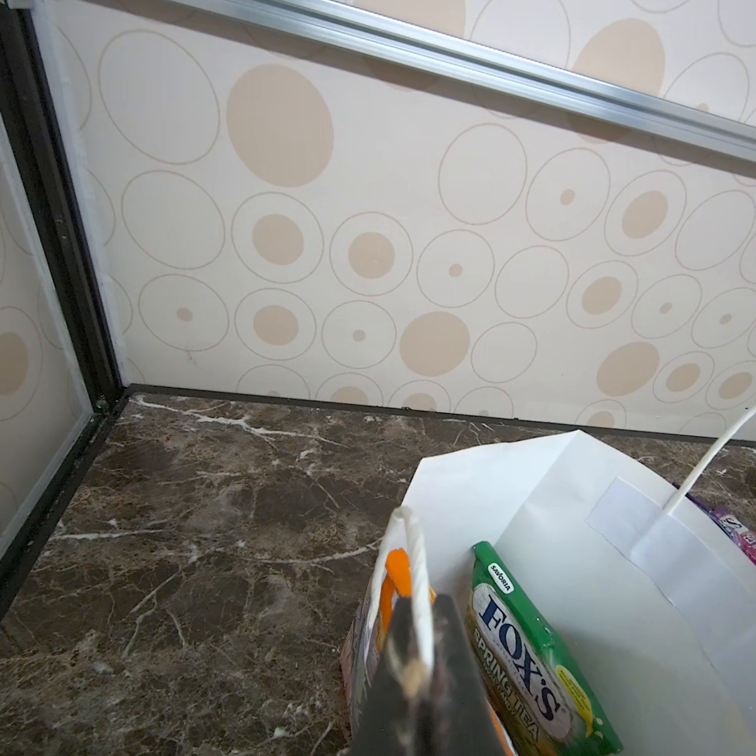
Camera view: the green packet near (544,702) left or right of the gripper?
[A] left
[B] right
[B]
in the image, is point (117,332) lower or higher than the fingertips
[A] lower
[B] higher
[B]
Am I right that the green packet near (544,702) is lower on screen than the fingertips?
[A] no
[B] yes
[B]
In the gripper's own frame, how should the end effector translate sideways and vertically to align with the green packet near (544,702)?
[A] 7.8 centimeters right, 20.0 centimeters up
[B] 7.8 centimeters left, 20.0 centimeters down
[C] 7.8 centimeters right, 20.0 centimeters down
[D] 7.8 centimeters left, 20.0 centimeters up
[C]
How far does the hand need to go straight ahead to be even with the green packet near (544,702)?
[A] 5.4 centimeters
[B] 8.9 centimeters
[B]
